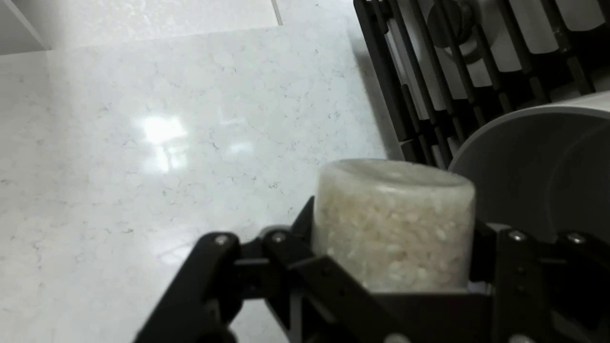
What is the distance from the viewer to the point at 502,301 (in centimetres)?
8.1

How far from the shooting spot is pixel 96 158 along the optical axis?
461mm

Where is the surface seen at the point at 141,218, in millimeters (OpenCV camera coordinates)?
(-218, 61, 460)

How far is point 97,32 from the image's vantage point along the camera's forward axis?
514mm

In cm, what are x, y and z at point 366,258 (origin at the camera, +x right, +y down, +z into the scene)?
(2.0, 2.9, 11.9)

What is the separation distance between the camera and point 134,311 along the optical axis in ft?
1.430

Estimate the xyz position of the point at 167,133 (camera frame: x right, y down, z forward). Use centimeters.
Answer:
(-19.7, -5.4, 49.2)

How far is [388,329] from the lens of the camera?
0.239ft

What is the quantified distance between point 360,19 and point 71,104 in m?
0.429

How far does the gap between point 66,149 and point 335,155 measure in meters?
0.369

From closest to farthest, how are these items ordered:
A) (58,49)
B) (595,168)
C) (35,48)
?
(595,168)
(35,48)
(58,49)

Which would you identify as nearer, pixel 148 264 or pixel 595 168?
pixel 595 168

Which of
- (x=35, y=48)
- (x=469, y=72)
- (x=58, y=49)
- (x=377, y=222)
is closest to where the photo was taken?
(x=377, y=222)

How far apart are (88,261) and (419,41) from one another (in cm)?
49.9

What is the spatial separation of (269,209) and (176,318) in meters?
0.424

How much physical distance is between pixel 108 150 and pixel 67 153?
47 millimetres

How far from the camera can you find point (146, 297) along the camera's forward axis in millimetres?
443

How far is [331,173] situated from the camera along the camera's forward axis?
0.131 m

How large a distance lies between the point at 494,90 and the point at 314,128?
0.267 meters

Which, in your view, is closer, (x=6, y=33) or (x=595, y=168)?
(x=595, y=168)

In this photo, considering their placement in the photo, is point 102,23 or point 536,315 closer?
point 536,315

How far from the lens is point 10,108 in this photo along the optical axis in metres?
0.447

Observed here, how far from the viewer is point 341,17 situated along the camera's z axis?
0.608 m
